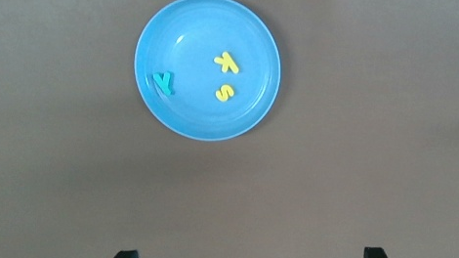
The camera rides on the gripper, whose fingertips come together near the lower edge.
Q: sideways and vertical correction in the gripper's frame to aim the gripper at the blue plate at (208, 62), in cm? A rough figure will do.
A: 9 left, 10 up
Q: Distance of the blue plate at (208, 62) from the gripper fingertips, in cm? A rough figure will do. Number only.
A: 40
